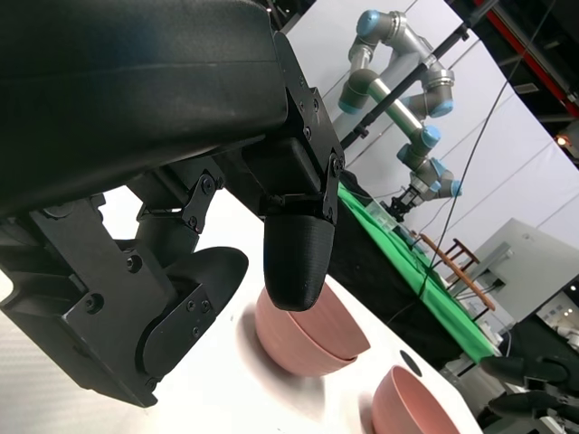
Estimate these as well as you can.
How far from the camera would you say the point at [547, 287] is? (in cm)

142 cm

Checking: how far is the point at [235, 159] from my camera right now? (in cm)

96 cm

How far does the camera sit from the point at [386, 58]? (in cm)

192 cm

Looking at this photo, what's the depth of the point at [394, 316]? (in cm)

109 cm

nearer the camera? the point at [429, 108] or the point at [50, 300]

the point at [50, 300]

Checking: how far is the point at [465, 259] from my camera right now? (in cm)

155 cm

